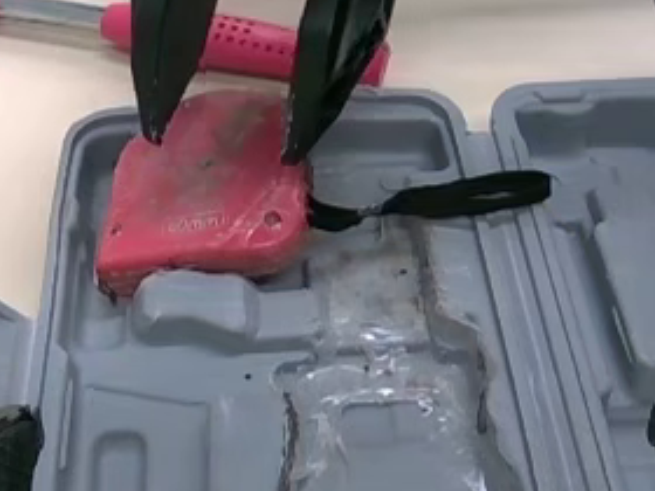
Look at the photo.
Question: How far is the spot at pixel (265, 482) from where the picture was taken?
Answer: 21.7 cm

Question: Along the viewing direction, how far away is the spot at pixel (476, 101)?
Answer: 32.2 cm

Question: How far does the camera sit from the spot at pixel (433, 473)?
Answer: 22.0 cm

